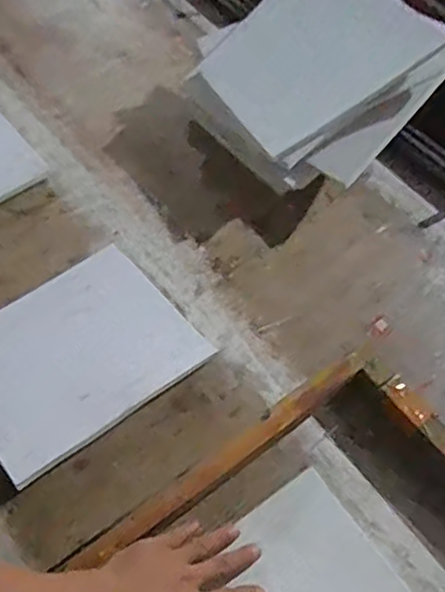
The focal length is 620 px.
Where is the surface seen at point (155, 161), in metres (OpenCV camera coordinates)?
(-0.097, -0.195, 0.885)

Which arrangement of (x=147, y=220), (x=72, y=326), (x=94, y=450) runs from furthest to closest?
(x=147, y=220)
(x=72, y=326)
(x=94, y=450)

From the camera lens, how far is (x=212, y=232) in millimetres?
843

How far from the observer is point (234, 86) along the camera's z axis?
0.838 meters

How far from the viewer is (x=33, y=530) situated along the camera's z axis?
2.108ft

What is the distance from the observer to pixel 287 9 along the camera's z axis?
34.14 inches

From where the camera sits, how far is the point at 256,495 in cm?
66.5

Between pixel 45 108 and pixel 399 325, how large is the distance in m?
0.606

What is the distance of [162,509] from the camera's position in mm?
606

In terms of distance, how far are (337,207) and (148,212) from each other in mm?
267

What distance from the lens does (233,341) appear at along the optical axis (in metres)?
0.764

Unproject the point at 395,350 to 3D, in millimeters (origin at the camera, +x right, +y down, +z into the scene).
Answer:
(214, 67, 773)

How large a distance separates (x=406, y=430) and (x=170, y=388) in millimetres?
276

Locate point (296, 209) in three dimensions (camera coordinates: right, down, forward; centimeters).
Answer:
(10.4, -12.2, 87.1)

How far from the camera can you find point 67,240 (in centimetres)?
81.1

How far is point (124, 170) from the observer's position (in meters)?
0.880

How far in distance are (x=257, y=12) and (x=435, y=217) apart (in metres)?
0.384

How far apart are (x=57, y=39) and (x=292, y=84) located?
0.426 meters

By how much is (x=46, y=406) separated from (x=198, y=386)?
0.177m

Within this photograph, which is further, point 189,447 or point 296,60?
point 296,60

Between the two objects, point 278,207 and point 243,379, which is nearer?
point 243,379

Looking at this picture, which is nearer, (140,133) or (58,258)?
(58,258)

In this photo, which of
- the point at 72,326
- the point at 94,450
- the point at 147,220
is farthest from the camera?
the point at 147,220
